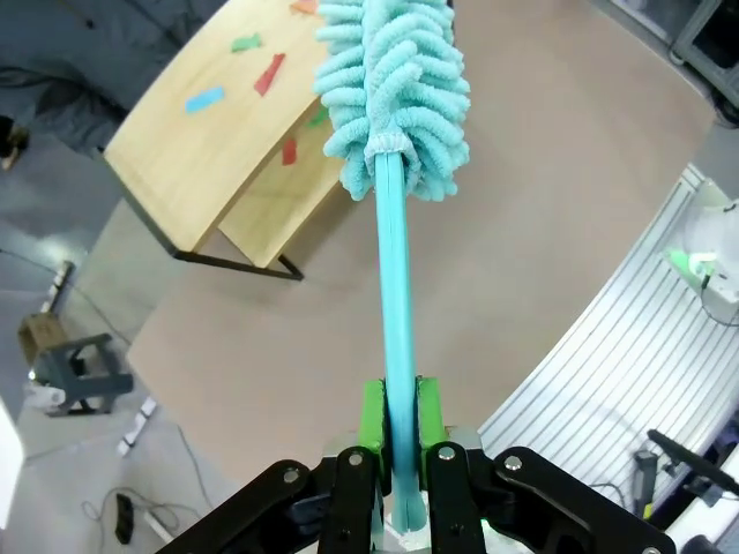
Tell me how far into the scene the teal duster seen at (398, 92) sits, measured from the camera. 0.13 m
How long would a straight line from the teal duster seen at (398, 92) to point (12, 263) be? 3.11 m
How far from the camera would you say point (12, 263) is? 2.05 m
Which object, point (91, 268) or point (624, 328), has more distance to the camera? point (91, 268)
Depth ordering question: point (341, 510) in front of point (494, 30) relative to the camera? yes
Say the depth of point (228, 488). 1.67 m
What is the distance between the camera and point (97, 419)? 1.85 m
